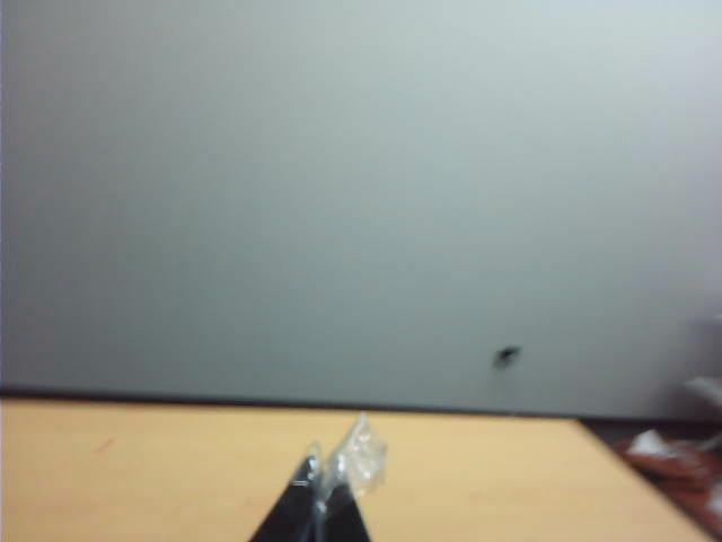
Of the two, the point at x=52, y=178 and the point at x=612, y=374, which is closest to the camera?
the point at x=52, y=178
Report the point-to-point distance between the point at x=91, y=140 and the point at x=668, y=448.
9.2 ft
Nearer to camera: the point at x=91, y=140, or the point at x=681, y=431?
the point at x=91, y=140
